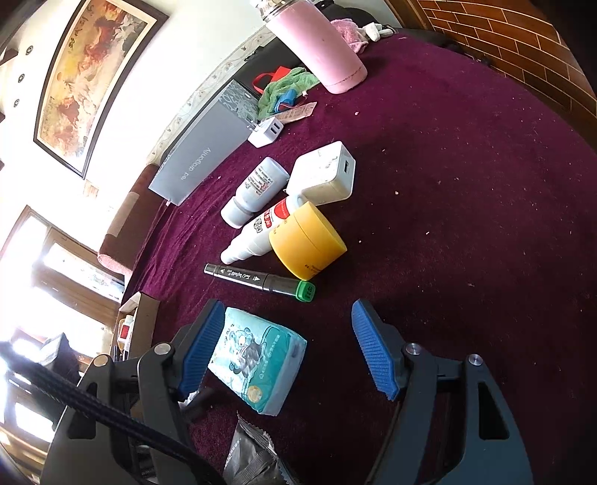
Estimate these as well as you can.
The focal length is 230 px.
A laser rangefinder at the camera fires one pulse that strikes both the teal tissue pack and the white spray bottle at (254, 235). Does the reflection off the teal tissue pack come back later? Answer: No.
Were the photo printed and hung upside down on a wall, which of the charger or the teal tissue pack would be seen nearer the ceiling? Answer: The teal tissue pack.
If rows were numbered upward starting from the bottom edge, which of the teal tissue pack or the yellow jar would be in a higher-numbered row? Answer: The yellow jar.
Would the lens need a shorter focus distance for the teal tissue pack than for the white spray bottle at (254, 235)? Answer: Yes.
